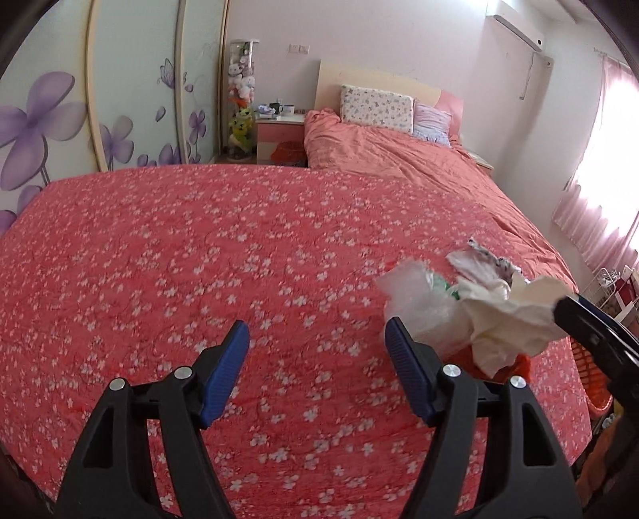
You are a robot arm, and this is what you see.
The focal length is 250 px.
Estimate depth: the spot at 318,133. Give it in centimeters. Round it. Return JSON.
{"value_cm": 153}
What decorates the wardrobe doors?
They have purple flowers and butterflies on a pale background.
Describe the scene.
This is a bedroom with a bed, a bedside table, a wall-mounted air conditioner and a bright curtained window. A red floral cover fills the foreground, with a pile of crumpled white and clear material on its right side. Two black grippers with blue pads reach in from the bottom of the view.
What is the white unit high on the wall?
It is an air conditioner.
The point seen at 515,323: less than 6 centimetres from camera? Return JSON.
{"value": false}
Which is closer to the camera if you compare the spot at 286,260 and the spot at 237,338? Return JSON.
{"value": "spot at 237,338"}
